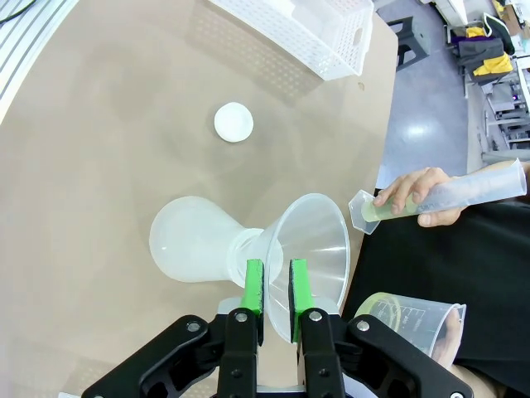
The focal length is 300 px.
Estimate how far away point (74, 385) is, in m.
0.270
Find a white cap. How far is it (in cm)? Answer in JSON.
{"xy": [233, 122], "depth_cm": 39.2}
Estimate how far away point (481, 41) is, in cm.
224.4
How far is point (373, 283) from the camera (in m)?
0.504
